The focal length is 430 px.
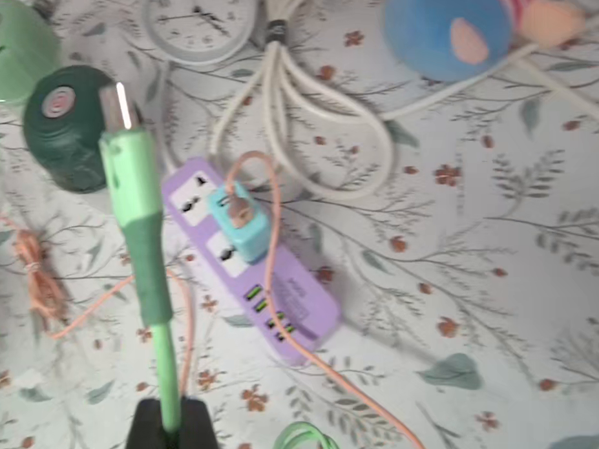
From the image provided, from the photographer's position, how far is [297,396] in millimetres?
309

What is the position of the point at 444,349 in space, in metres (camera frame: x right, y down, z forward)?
(0.083, 0.070, 0.315)

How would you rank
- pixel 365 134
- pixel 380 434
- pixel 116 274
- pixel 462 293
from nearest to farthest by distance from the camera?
pixel 380 434 < pixel 462 293 < pixel 116 274 < pixel 365 134

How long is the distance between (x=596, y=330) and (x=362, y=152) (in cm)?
16.7

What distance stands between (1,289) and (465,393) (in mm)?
368

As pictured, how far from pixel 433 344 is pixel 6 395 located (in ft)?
1.05

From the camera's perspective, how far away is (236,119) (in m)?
0.39

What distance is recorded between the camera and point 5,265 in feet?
1.18

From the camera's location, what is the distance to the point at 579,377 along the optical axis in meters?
0.31

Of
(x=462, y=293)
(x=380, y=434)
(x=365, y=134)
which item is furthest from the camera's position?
(x=365, y=134)

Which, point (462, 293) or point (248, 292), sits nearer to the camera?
point (248, 292)

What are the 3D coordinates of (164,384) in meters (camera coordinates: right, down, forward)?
(-0.027, 0.029, 0.084)

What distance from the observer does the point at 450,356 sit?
0.31m

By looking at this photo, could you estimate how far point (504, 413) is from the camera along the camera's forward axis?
0.30 m

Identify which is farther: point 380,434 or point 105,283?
point 105,283

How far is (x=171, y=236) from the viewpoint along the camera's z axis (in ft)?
1.17

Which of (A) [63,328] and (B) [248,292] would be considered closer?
(B) [248,292]

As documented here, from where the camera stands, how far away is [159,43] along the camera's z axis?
372 millimetres

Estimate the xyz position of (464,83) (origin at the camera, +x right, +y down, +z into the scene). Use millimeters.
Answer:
(118, -101, 369)

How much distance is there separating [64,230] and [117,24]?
9.59 inches

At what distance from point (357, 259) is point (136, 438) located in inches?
10.58

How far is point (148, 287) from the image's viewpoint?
7.7cm

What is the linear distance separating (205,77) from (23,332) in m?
0.28
